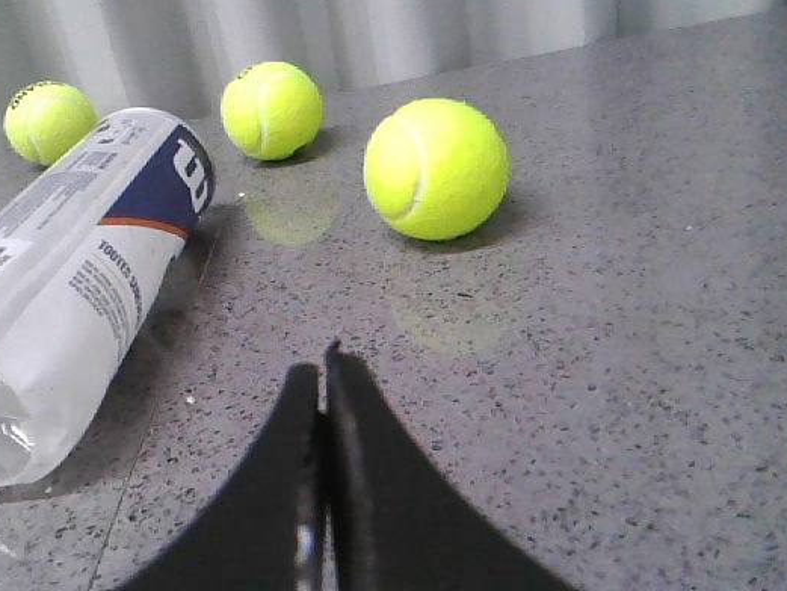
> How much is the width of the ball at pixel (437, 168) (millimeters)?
About 66 mm, judging by the image.
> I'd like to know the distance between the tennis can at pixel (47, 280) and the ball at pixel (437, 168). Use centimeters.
Estimated: 16.1 cm.
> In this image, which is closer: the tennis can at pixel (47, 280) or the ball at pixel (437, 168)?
The tennis can, I think.
